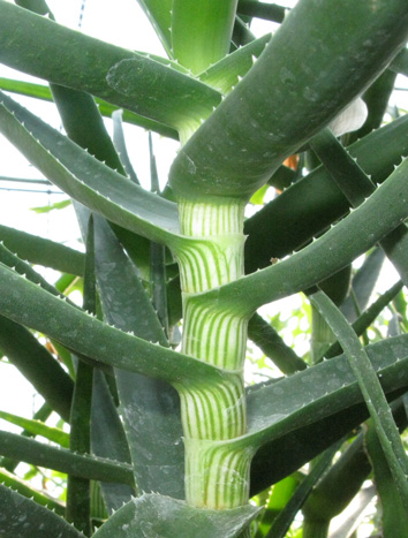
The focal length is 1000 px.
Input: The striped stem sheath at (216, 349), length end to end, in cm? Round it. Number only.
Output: 12
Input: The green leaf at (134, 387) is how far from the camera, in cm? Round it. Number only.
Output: 44
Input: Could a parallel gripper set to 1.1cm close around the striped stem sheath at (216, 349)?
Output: no
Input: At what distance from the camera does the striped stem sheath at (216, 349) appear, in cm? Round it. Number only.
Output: 41
